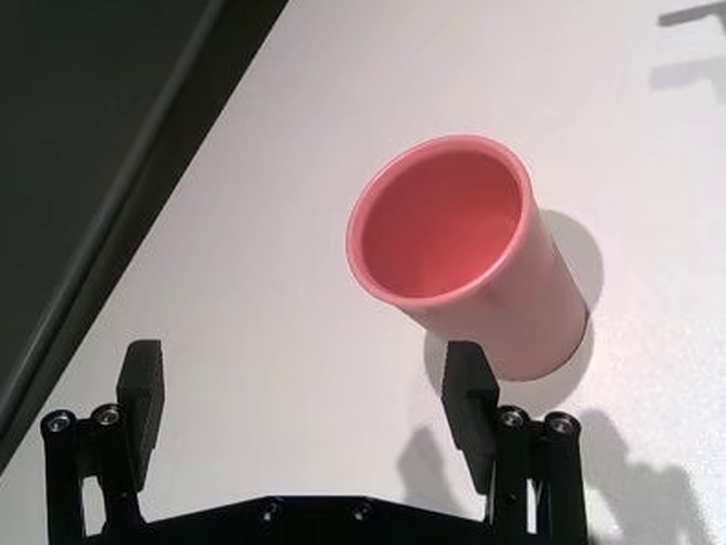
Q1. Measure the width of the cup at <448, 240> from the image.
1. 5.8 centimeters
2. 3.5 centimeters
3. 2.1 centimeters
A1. 1

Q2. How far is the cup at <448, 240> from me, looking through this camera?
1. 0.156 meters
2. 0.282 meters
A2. 2

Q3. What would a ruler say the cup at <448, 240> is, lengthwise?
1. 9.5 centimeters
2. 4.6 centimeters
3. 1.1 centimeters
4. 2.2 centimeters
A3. 1

